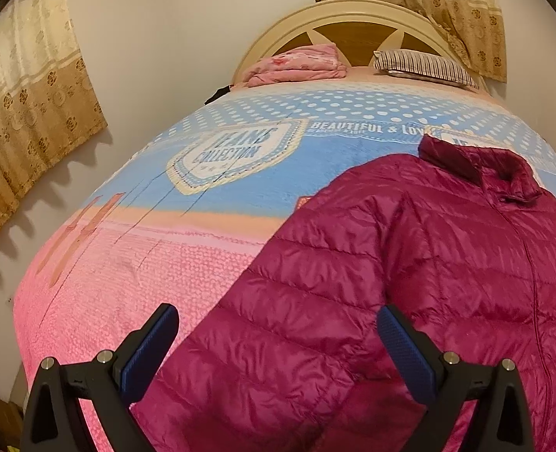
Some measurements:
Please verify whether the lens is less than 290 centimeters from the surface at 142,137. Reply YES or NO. YES.
